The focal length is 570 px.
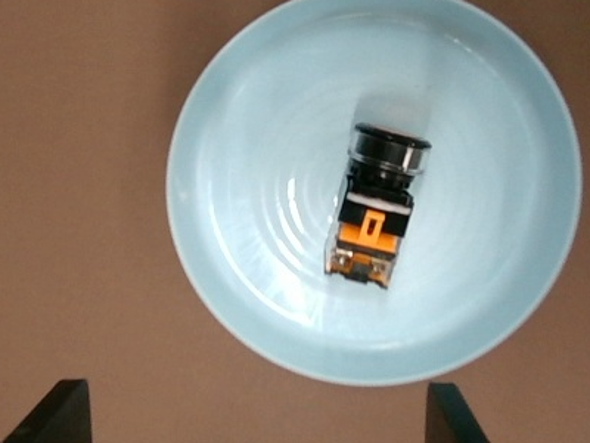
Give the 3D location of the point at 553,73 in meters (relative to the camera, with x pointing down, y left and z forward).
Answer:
(-0.067, -0.117, 0.255)

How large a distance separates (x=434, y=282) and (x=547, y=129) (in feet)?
0.291

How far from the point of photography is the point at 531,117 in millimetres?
251

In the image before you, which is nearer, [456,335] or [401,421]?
[456,335]

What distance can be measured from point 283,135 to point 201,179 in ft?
0.146

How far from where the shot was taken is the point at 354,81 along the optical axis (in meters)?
0.258

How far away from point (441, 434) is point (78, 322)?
0.226 meters

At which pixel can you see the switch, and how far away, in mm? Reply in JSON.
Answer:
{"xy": [376, 207], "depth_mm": 239}

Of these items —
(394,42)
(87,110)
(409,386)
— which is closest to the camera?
(394,42)

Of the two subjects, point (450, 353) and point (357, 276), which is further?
point (450, 353)

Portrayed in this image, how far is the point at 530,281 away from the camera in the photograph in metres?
0.267

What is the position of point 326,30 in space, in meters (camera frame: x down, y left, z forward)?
(-0.084, -0.014, 0.249)

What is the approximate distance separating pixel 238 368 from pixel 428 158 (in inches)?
5.79

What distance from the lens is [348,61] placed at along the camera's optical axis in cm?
25.4

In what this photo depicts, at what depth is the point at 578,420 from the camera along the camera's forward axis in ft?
0.984

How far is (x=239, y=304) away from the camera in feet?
0.929

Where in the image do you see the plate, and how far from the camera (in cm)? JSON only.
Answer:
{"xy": [247, 266], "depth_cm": 28.3}

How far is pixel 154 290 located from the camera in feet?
0.977

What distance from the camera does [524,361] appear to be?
11.54 inches
